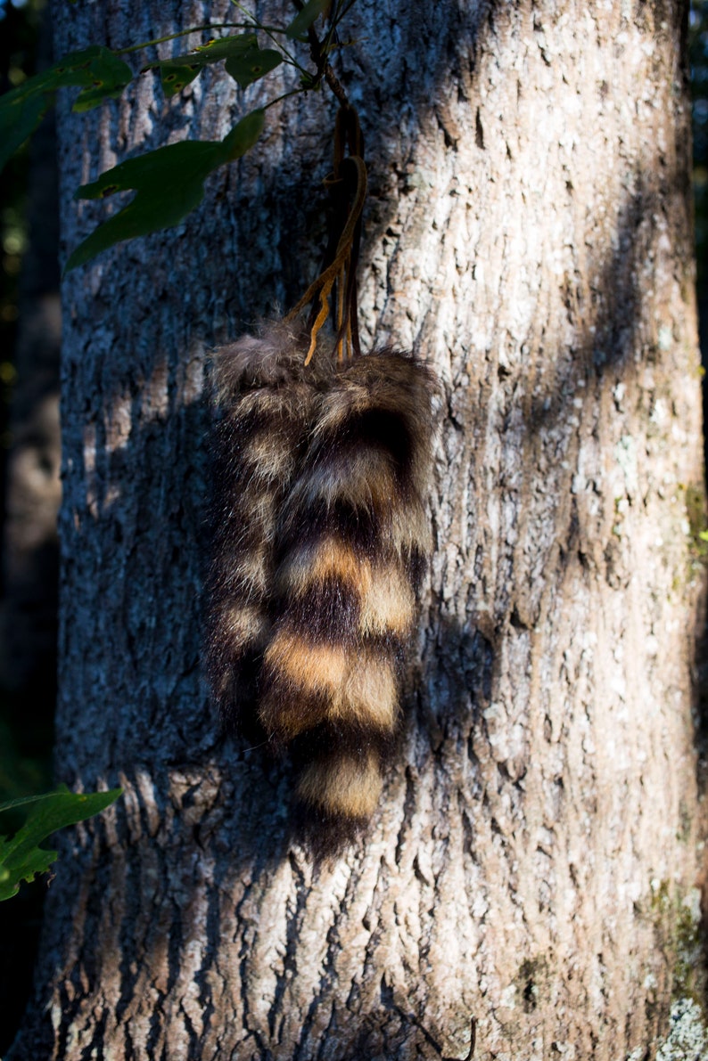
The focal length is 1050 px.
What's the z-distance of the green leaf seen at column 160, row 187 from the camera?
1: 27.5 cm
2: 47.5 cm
2
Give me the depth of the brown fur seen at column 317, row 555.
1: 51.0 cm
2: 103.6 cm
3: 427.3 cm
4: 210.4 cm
1
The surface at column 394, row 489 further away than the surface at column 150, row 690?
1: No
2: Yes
1
